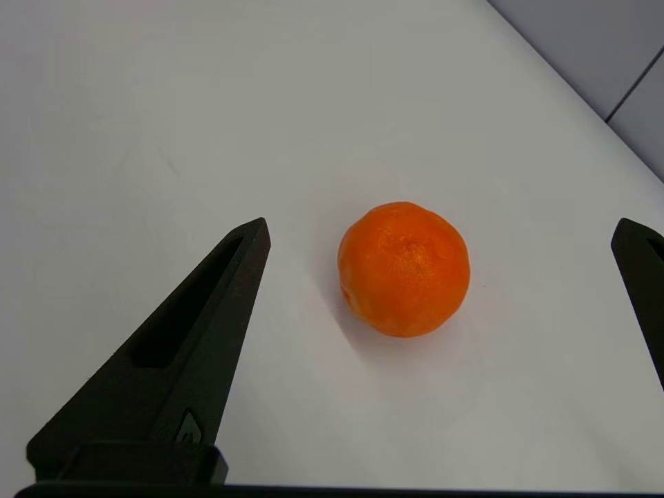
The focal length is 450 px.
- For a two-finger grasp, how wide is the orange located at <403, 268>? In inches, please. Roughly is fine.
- roughly 3 in
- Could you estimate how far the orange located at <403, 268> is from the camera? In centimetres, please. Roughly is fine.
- Its depth is about 24 cm.
